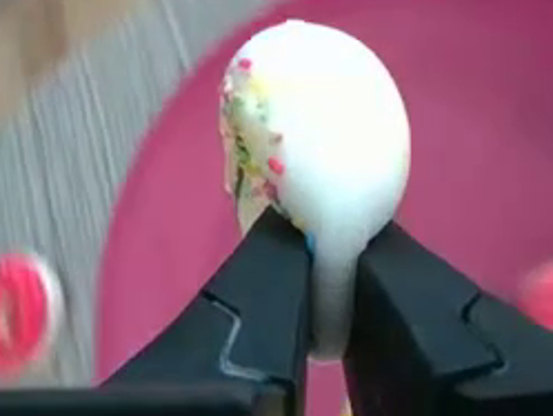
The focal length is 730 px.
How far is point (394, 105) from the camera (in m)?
0.096
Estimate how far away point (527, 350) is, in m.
0.063
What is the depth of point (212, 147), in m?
0.250
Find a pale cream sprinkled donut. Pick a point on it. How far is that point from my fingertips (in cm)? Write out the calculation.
Where the fingertips would meet: pixel (334, 242), depth ~ 10.9 cm
Pale cream sprinkled donut: pixel (316, 143), depth ~ 8.9 cm
Forward = object depth - fingertip depth = 8.9 - 10.9 = -2.0 cm
Right of the fingertips ~ -0.4 cm
Down from the fingertips ~ -1.6 cm
Straight-line distance = sqrt(forward**2 + right**2 + down**2) = sqrt((-2.0)**2 + (-0.4)**2 + (-1.6)**2) = 2.6 cm
